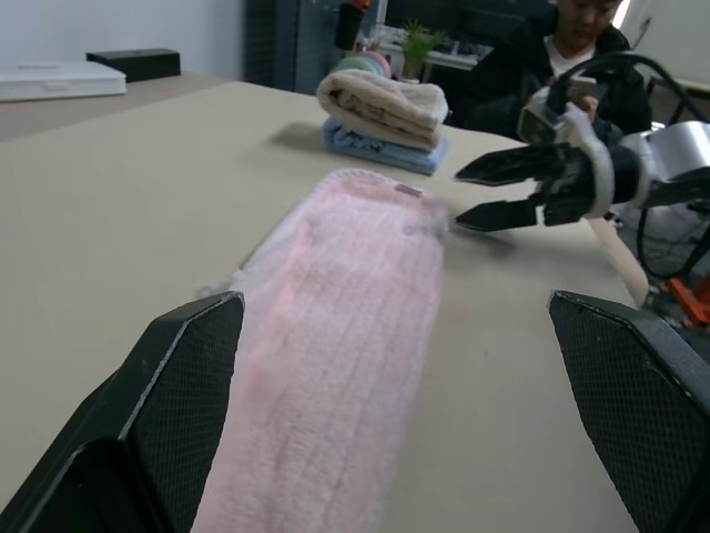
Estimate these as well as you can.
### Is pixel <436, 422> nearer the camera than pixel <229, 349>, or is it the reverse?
pixel <229, 349>

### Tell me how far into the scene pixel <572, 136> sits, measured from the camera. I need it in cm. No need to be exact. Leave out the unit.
36

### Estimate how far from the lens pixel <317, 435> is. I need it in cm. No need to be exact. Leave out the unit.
19

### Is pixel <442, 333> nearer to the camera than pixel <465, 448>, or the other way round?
pixel <465, 448>

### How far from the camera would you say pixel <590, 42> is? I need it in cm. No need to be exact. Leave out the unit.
116

